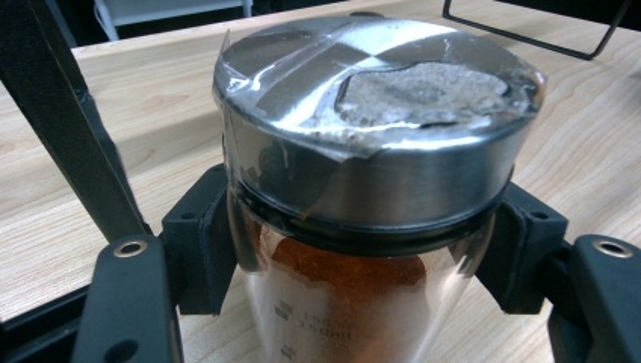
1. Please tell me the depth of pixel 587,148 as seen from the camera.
Around 27.4 cm
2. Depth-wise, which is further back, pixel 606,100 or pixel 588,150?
Pixel 606,100
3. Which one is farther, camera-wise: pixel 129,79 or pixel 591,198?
Pixel 129,79
